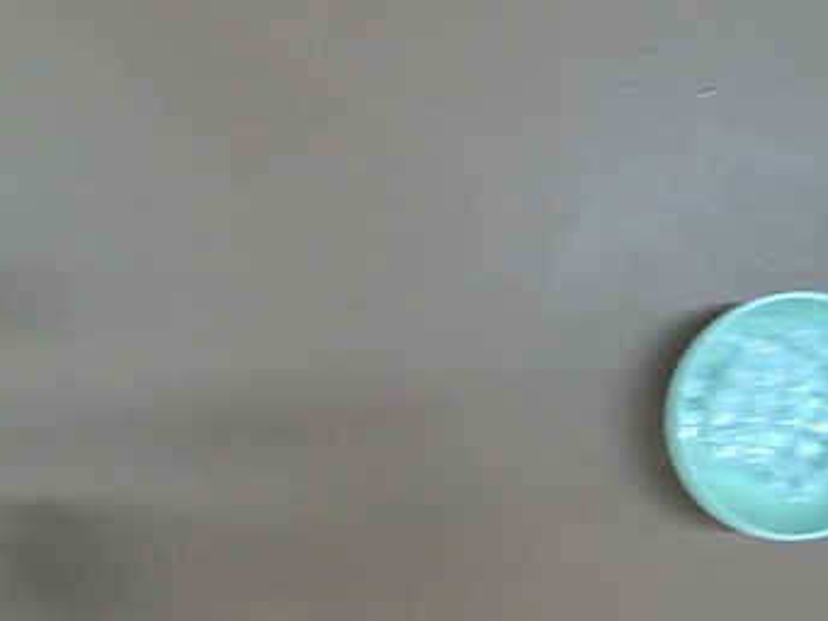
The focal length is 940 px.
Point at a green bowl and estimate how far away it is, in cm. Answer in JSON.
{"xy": [795, 411], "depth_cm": 53.1}
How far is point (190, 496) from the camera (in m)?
0.565
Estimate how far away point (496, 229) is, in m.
0.546
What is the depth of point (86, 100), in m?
0.542
